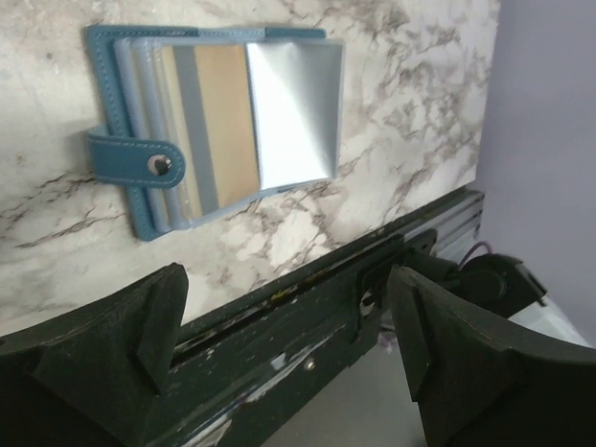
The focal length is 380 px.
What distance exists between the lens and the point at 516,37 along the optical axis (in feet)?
1.891

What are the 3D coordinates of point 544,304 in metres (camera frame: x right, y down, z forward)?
(0.240, 0.079, 0.357)

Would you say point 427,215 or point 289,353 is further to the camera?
point 427,215

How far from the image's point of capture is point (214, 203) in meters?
0.212

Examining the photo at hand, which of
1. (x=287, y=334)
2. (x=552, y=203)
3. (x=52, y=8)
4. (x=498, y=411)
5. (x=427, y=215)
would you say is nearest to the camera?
(x=498, y=411)

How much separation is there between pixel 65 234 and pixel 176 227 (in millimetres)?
51

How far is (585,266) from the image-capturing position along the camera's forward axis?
1.953ft

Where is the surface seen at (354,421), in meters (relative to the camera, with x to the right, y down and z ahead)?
(0.070, 0.248, 0.465)

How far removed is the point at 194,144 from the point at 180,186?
23 millimetres

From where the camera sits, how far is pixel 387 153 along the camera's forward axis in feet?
1.279

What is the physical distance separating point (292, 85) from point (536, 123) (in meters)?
0.525

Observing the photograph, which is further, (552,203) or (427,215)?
(552,203)

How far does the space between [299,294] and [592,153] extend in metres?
0.524

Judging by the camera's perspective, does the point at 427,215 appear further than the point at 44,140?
Yes

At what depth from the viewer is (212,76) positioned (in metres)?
0.195

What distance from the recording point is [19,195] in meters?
0.158

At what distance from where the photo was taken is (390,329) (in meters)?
0.487

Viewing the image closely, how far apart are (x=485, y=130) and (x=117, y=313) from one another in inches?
26.89

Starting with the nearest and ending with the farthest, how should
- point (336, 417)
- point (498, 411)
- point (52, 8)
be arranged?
point (498, 411), point (52, 8), point (336, 417)

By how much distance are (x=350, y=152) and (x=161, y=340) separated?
0.255m

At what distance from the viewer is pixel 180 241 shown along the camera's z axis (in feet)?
0.732

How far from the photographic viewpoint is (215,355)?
0.266 metres

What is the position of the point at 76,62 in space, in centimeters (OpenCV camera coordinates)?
(-9.6, -7.0, 16.3)
